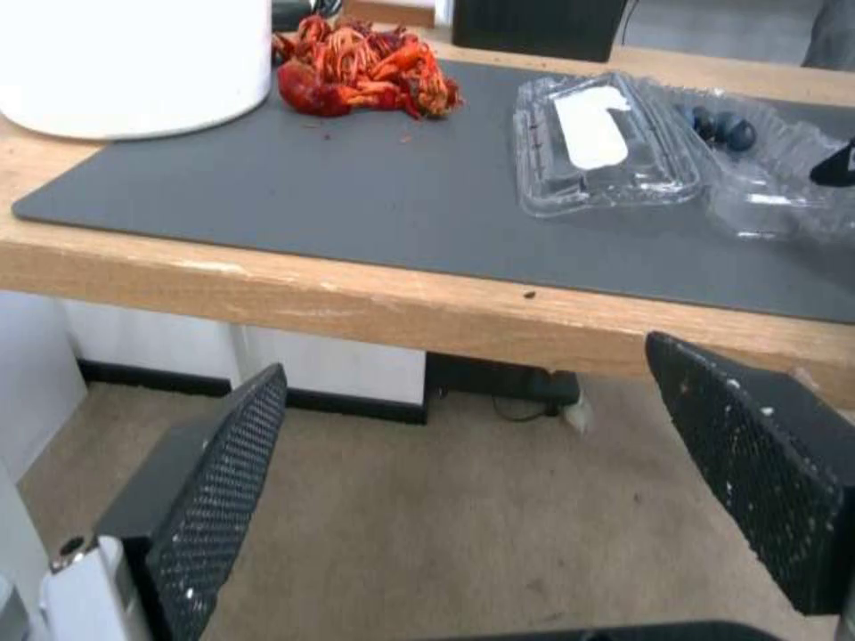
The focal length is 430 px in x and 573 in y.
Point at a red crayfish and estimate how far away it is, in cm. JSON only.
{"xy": [366, 66], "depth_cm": 39.6}
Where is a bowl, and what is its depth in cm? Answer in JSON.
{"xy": [134, 61], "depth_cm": 26.2}
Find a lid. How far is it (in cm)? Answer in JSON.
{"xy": [606, 142], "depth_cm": 28.5}
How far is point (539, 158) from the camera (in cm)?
29.2
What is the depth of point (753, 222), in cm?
27.4
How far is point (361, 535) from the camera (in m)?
0.951
